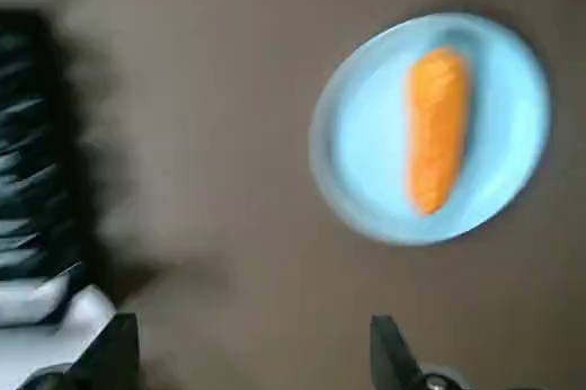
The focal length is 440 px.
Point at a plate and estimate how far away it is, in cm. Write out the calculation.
Location: (358, 131)
Edges: (326, 198), (536, 58)
Size in the image = sqrt((536 - 326)^2 + (198 - 58)^2) = 252 px
Actual size ≈ 19.7 cm
Depth = focal length * actual size / size in the image = 440 * 19.7 / 252 = 34.4 cm
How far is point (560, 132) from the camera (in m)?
0.369
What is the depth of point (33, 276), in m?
0.322
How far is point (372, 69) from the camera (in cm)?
33.9
